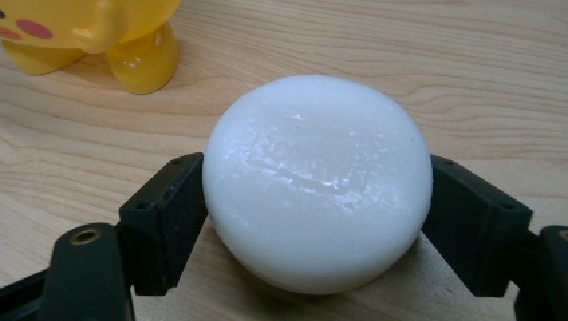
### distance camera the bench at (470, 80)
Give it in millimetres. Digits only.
135

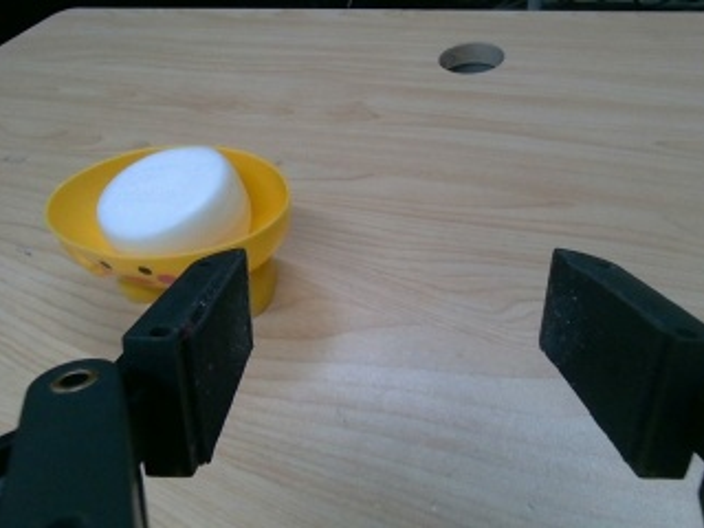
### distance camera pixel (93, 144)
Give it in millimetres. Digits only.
376

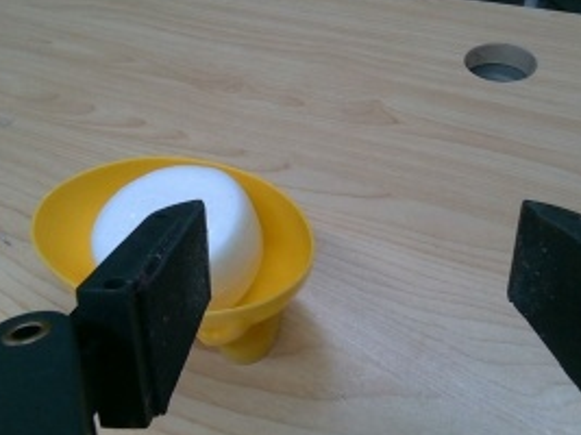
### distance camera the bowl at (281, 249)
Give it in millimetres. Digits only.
197

